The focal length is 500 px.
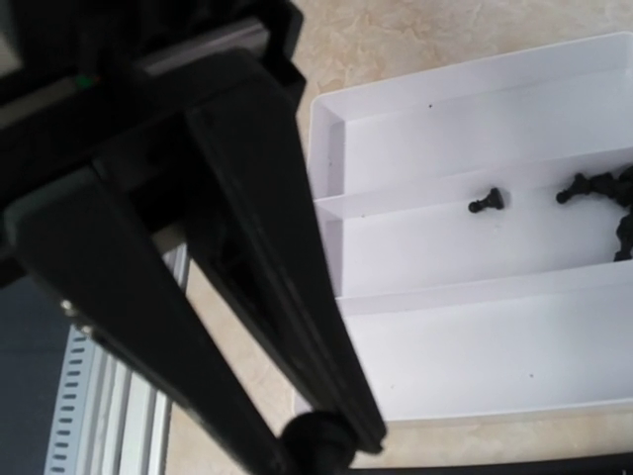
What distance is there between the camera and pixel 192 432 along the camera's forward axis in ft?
1.180

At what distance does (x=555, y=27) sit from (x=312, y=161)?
250mm

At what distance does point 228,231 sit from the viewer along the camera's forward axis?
0.110m

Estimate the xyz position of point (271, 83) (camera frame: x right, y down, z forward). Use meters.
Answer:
(-0.008, -0.031, 0.099)

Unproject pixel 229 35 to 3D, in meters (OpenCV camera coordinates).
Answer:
(-0.018, -0.044, 0.105)

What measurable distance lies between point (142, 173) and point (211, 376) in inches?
1.70

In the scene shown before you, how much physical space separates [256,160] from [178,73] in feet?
0.078

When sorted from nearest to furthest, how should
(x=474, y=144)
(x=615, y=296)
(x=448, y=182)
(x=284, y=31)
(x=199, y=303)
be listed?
(x=284, y=31) < (x=615, y=296) < (x=448, y=182) < (x=474, y=144) < (x=199, y=303)

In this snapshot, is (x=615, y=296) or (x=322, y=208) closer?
(x=615, y=296)

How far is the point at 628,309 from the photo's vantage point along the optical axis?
279 mm

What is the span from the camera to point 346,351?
0.098 m

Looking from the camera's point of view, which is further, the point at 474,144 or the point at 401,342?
the point at 474,144

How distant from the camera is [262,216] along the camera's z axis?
0.314ft

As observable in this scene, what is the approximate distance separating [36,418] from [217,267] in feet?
1.321

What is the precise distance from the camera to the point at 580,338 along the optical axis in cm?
28.4

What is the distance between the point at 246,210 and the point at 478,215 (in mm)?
287

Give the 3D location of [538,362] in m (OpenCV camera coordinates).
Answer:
(0.138, 0.076, 0.288)

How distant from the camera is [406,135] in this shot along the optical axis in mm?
408

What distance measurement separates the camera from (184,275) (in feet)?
1.425

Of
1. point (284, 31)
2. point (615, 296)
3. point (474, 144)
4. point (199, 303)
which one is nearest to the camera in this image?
point (284, 31)

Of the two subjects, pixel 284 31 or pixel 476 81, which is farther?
pixel 476 81

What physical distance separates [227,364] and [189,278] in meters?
0.349

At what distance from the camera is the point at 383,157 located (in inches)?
16.00
